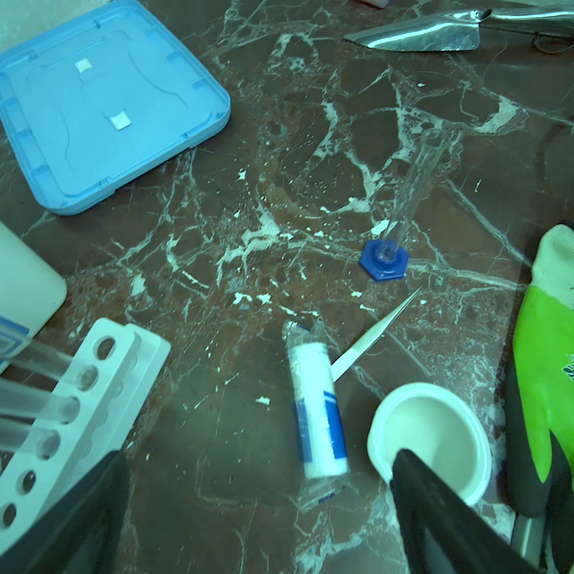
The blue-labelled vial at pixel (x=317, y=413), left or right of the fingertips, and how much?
The off-center distance of the blue-labelled vial at pixel (x=317, y=413) from the gripper centerline is 0.041 m right.

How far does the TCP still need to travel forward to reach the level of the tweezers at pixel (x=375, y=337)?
The fingertips would draw even with the tweezers at pixel (x=375, y=337) after a forward move of 0.152 m.

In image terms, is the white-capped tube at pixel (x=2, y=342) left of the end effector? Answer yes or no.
Yes.

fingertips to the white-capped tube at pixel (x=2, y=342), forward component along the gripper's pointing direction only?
The along-axis distance from the fingertips to the white-capped tube at pixel (x=2, y=342) works out to 0.074 m.

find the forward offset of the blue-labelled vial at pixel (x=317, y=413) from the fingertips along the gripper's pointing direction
Looking down the gripper's axis, the fingertips are behind the blue-labelled vial at pixel (x=317, y=413) by 0.097 m.

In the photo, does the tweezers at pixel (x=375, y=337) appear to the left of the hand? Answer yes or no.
No.

